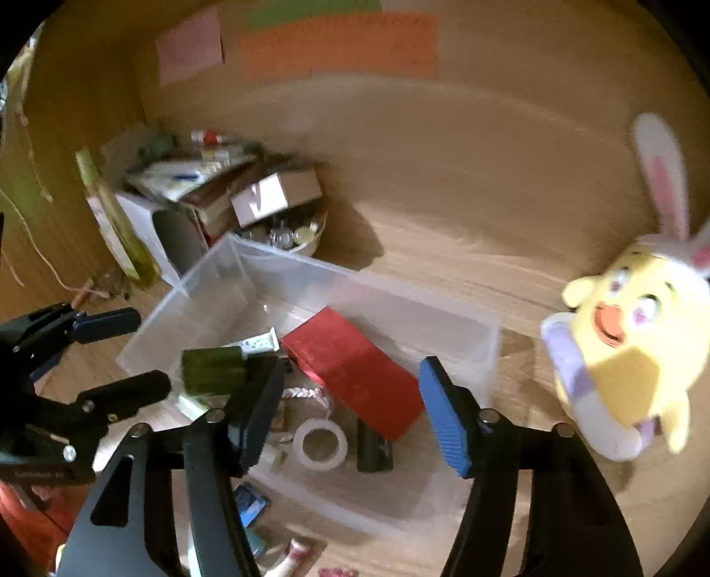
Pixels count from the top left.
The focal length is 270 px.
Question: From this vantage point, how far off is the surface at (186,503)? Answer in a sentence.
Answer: The depth at the surface at (186,503) is 15.2 centimetres.

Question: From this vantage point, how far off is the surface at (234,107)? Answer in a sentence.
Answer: The depth at the surface at (234,107) is 25.5 centimetres.

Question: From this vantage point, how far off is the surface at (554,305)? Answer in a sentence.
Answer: The depth at the surface at (554,305) is 26.3 centimetres.

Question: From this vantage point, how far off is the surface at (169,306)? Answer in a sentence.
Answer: The depth at the surface at (169,306) is 19.9 centimetres.

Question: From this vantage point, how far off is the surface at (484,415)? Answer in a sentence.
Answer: The depth at the surface at (484,415) is 7.0 centimetres.

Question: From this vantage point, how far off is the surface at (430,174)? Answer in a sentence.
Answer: The depth at the surface at (430,174) is 23.7 centimetres.

